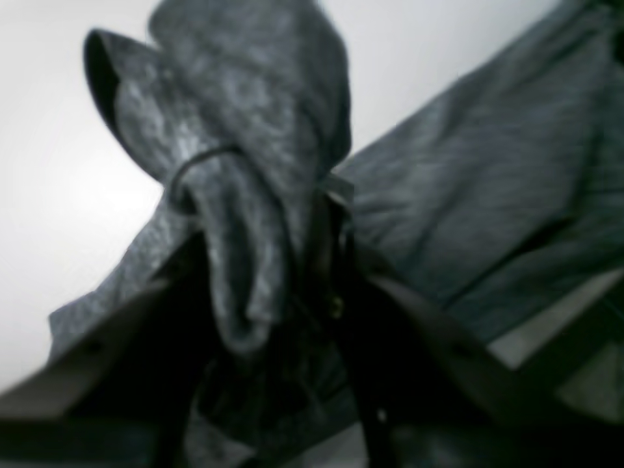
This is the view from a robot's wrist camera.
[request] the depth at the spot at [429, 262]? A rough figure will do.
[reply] 19 centimeters
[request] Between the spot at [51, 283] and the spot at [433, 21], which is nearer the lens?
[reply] the spot at [51, 283]
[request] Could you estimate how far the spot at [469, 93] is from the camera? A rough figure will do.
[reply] 20 centimeters
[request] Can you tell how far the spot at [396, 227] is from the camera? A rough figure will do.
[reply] 19 centimeters
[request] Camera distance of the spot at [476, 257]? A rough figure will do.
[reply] 19 centimeters
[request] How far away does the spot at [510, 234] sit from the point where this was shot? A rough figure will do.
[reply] 19 centimeters
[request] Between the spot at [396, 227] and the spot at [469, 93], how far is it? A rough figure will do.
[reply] 9 centimeters
